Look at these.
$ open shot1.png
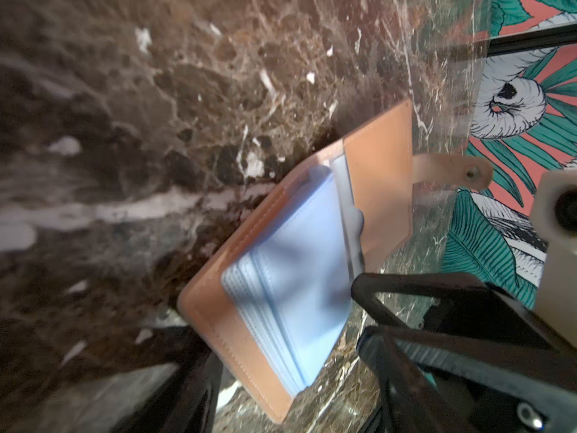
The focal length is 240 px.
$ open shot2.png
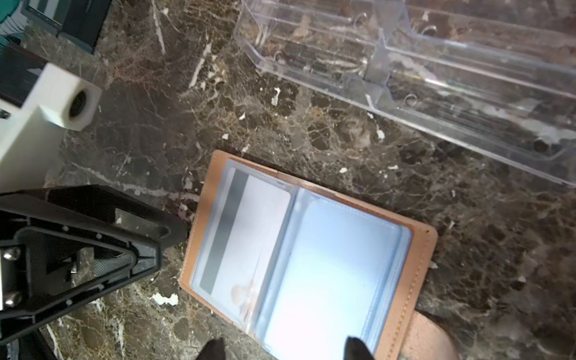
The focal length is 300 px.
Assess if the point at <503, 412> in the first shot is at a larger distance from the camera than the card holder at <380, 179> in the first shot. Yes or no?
no
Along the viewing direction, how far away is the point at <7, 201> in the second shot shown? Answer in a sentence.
The point at <7, 201> in the second shot shown is at a depth of 14.4cm.
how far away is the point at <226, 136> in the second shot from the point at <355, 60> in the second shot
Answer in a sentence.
Measured point to point, the point at <355, 60> in the second shot and the point at <226, 136> in the second shot are 10.8cm apart.
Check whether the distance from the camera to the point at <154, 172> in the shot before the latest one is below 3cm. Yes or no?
no
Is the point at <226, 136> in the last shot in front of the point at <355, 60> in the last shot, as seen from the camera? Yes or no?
no
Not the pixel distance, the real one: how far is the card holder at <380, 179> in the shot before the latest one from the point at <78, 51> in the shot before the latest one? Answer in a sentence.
A straight line from the card holder at <380, 179> in the shot before the latest one to the point at <78, 51> in the shot before the latest one would be 14.7cm long.
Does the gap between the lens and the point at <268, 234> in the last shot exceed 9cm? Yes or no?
yes
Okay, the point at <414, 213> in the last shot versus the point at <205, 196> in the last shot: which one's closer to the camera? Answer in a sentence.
Out of the point at <414, 213> in the last shot and the point at <205, 196> in the last shot, closest to the camera is the point at <414, 213> in the last shot.
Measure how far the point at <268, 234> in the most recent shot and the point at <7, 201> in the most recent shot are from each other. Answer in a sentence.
The straight-line distance between the point at <268, 234> in the most recent shot and the point at <7, 201> in the most recent shot is 13.7cm.
